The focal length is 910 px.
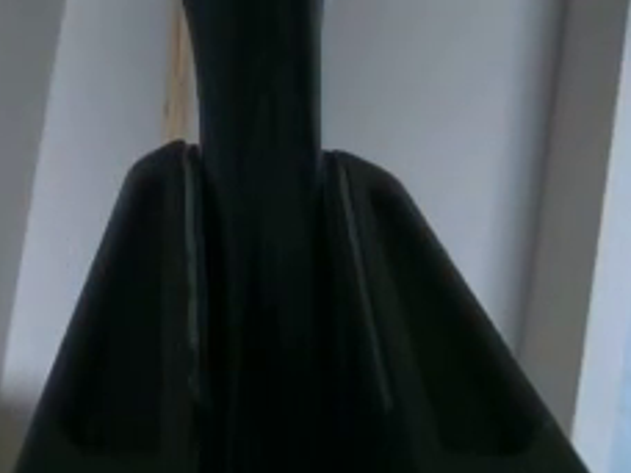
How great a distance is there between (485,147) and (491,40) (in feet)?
0.230

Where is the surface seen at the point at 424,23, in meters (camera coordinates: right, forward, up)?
(0.069, 0.598, 0.139)

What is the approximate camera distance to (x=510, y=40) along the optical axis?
0.599 m

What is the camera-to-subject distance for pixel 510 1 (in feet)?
1.967

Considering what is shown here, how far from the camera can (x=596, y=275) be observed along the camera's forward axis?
454 mm

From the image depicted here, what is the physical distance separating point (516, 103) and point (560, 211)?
3.73 inches

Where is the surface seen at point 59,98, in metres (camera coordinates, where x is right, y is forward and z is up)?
(-0.170, 0.581, 0.092)

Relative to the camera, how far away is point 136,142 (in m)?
0.586

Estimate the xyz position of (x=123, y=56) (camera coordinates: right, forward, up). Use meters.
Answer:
(-0.128, 0.586, 0.120)

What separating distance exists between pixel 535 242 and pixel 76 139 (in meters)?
0.301

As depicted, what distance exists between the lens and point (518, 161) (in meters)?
0.597

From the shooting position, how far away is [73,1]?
58.0 cm

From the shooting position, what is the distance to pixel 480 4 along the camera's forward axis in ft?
1.964

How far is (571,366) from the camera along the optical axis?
0.465 meters

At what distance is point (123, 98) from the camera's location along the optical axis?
58.7 centimetres
